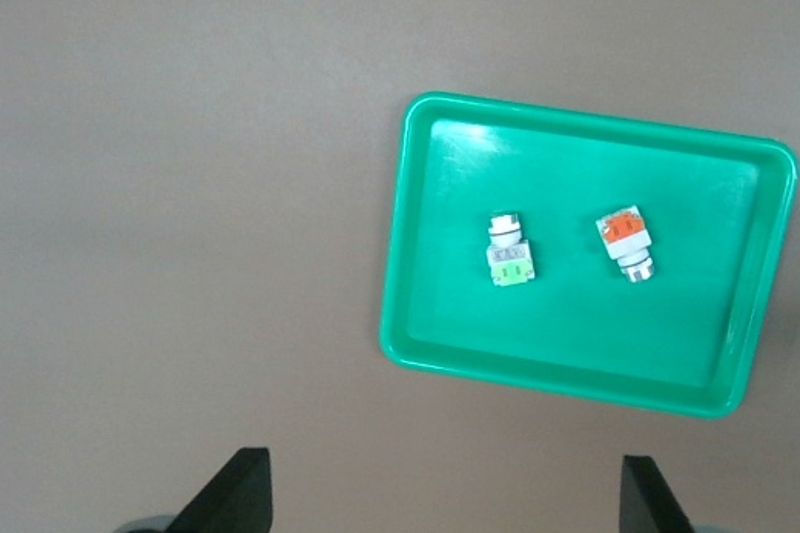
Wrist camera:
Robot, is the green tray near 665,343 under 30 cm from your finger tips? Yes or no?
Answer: no
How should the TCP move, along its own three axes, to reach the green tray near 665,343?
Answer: right 18.0 cm, down 4.6 cm and forward 39.3 cm
